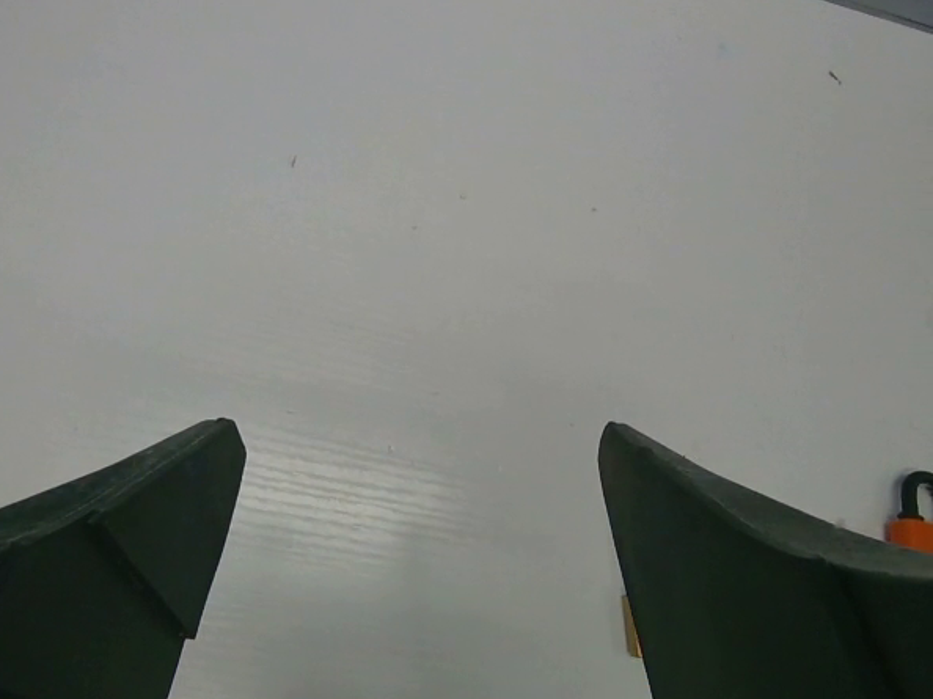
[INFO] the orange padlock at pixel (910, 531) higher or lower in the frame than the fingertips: lower
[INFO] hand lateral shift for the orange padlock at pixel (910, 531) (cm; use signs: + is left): -24
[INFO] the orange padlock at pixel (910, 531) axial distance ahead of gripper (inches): 2
